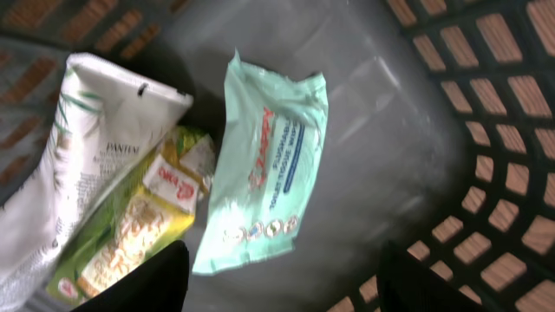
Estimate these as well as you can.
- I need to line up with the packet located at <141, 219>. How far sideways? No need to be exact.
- It's 7 centimetres left.
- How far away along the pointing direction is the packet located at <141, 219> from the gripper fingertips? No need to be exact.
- 5 centimetres.
